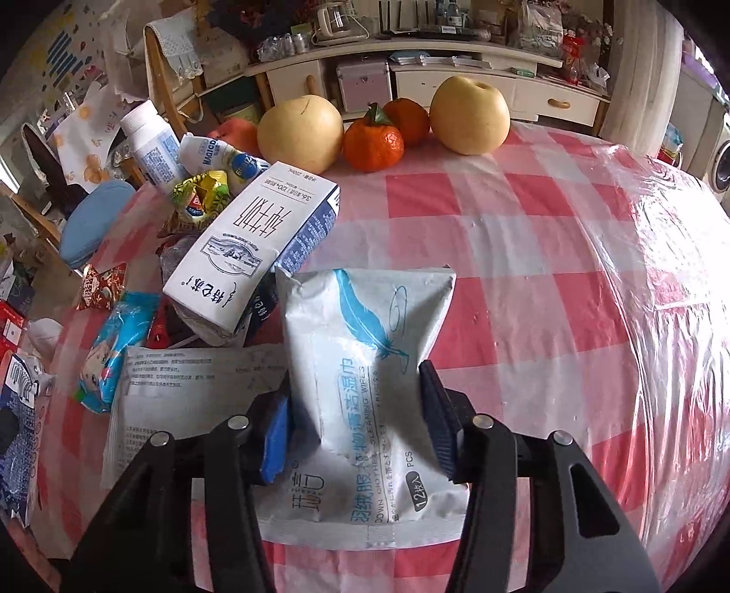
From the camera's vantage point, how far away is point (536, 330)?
13.9 centimetres

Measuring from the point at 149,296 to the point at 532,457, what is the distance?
0.811ft

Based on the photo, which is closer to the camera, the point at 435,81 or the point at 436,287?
the point at 436,287

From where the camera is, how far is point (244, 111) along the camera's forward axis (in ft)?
3.531

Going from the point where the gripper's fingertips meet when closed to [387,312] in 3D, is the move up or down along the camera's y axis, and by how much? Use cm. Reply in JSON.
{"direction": "up", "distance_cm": 3.0}

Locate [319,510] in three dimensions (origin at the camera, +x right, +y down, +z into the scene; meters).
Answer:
(-0.016, 0.083, 0.085)

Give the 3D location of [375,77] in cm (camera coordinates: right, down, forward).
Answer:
(6.3, -91.1, 89.0)

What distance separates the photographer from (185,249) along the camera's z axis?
7.19 inches

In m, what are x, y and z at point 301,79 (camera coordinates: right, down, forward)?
(-0.254, -0.947, 0.919)

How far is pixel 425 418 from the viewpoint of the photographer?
0.327 feet

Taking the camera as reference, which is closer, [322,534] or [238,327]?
[322,534]

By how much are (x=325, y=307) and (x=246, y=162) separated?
0.153 meters

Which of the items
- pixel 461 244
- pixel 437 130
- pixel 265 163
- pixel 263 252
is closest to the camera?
pixel 263 252

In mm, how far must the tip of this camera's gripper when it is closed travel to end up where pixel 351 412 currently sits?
29

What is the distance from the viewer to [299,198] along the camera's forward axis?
17.6cm

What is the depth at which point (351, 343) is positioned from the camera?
4.42 inches

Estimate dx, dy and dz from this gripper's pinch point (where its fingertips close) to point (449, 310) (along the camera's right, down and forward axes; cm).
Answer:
(5.0, -2.9, 2.6)

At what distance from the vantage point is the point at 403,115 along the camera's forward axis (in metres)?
0.220

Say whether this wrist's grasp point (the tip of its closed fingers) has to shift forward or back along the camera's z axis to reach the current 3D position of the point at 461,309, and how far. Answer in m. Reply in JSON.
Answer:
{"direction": "forward", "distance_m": 0.025}

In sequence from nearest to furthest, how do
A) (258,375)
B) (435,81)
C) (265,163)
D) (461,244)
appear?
(258,375)
(461,244)
(265,163)
(435,81)

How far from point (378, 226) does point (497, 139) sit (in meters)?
0.147

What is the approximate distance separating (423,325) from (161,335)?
0.167 metres

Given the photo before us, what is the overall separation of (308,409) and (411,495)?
5.5cm

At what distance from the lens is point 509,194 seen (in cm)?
19.9

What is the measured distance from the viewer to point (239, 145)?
0.699 feet

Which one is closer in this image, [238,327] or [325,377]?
[325,377]

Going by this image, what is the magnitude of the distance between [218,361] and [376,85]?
122.5 centimetres
